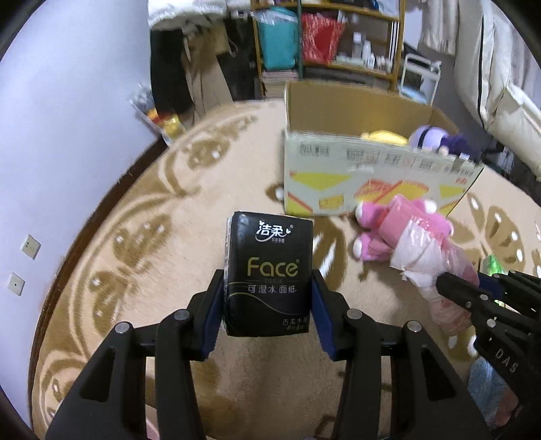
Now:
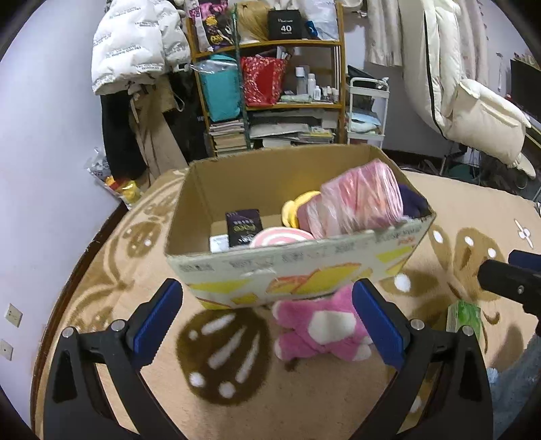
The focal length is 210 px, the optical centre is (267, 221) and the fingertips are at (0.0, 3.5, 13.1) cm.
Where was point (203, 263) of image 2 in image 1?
[324, 146]
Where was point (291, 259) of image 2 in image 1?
[390, 162]
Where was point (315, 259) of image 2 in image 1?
[404, 169]
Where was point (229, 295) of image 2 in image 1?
[321, 193]
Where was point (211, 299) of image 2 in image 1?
[301, 197]
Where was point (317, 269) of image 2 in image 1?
[401, 180]
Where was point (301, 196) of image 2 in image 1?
[375, 131]
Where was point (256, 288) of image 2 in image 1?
[348, 189]
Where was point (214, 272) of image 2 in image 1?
[327, 159]
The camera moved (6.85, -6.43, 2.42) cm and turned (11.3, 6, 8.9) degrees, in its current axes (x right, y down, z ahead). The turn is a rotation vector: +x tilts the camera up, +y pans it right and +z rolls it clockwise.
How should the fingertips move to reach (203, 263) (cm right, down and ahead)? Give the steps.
In image 1: (324, 146)
Lens distortion: too large to triangulate
Depth ~ 14.5 cm
Right of the camera ~ -4.7 cm
Down from the camera ~ 3.1 cm
From the fingertips = (right, down, depth) - fingertips = (-4.7, 3.1, 14.5) - (0.0, 3.5, 13.1) = (-4.7, -0.4, 1.4) cm
Between the fingers? no
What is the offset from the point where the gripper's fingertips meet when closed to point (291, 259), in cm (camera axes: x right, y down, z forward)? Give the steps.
In image 1: (390, 162)
Lens distortion: too large to triangulate
Depth ~ 15.7 cm
Right of the camera = (x - centre x) * depth / focal length = (291 - 267) * 15.7 / 210 = 1.8 cm
Down from the camera = (y - centre y) * depth / focal length = (259 - 221) * 15.7 / 210 = 2.8 cm
From the fingertips = (right, down, depth) - fingertips = (1.8, 2.8, 15.7) - (0.0, 3.5, 13.1) = (1.8, -0.7, 2.6) cm
Between the fingers? no
